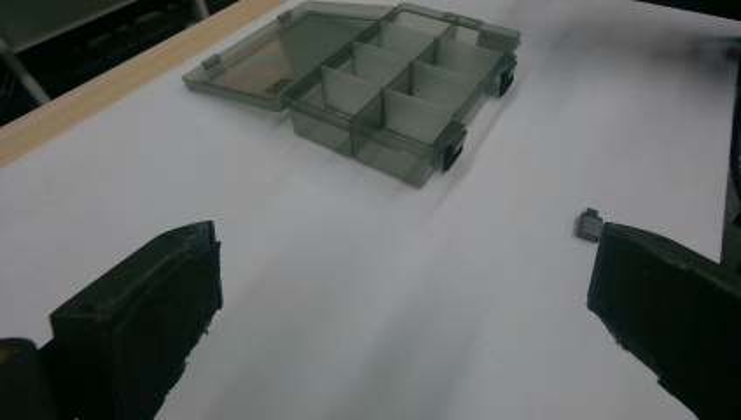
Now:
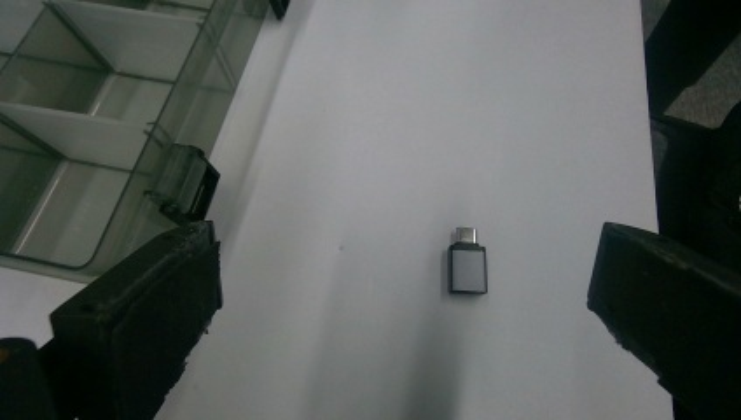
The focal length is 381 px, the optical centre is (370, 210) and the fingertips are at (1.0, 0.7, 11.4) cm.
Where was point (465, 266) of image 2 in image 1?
[589, 224]
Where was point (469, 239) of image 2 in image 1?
[594, 214]
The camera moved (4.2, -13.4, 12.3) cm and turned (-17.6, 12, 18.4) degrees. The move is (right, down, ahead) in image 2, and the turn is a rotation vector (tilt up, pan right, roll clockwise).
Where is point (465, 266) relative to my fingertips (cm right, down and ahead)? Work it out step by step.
Match in image 1: (589, 224)
Lens distortion: small
Corrected for the turn = (589, 224) rotated by (17.6, -12, -18.4) degrees = (479, 53)
Disparity in y = 53 - 266 = -213 px
Pixels from centre = 53 - 210 = -157 px
Depth = (focal length × move down - pixels from centre × move ahead) / disparity = (381 × (-13.4) - (-157) × 12.3) / (-213) = (-5105.4 - (-1931.1)) / (-213) = -3174.3 / (-213) = 14.9 cm
Right of the camera = (x - centre x) × depth / focal length = (465 - 370) × 14.9 / 381 = 3.7 cm
Down from the camera = (y - centre y) × depth / focal length = (266 - 210) × 14.9 / 381 = 2.2 cm
Offset = (right, down, depth) - fingertips = (3.7, 2.2, 14.9) - (1.0, 0.7, 11.4) = (2.7, 1.5, 3.5) cm
Between the fingers? no
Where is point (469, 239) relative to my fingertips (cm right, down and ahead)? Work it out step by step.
Match in image 1: (594, 214)
Lens distortion: small
Corrected for the turn = (594, 214) rotated by (17.6, -12, -18.4) degrees = (481, 42)
Disparity in y = 42 - 239 = -197 px
Pixels from centre = 42 - 210 = -168 px
Depth = (focal length × move down - pixels from centre × move ahead) / disparity = (381 × (-13.4) - (-168) × 12.3) / (-197) = (-5105.4 - (-2066.4)) / (-197) = -3039 / (-197) = 15.4 cm
Right of the camera = (x - centre x) × depth / focal length = (469 - 370) × 15.4 / 381 = 4.0 cm
Down from the camera = (y - centre y) × depth / focal length = (239 - 210) × 15.4 / 381 = 1.2 cm
Offset = (right, down, depth) - fingertips = (4.0, 1.2, 15.4) - (1.0, 0.7, 11.4) = (3.0, 0.5, 4.0) cm
Between the fingers? no
